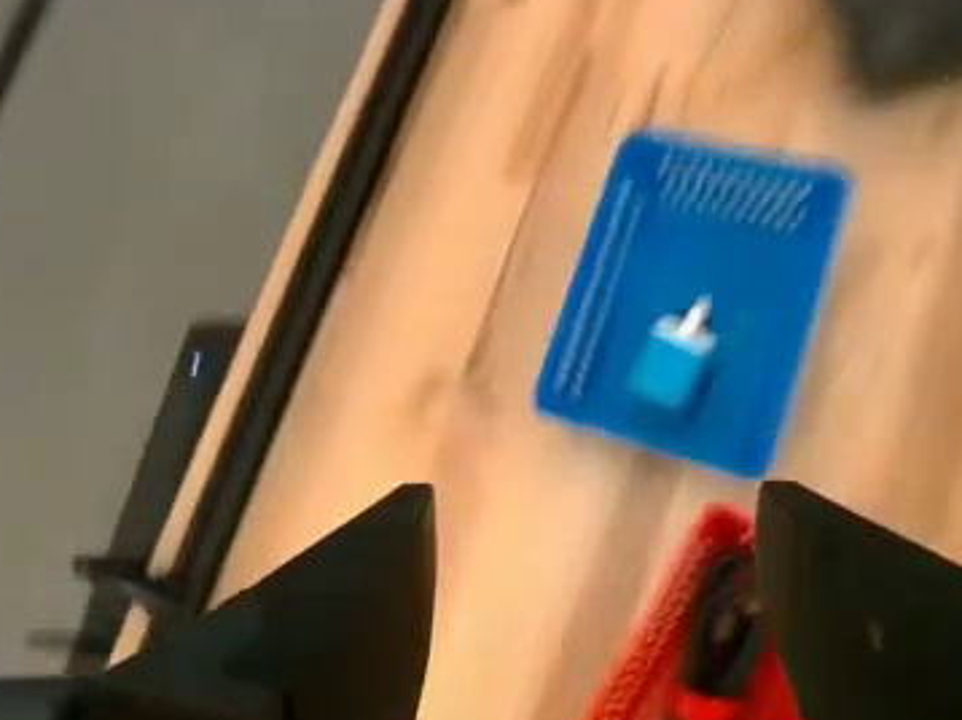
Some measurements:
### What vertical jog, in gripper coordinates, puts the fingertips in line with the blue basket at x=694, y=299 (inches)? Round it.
Go 3 in down.

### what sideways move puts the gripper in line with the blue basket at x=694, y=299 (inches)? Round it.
Best guess: 3 in right.

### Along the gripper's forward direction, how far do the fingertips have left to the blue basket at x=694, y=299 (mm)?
Around 358 mm forward.

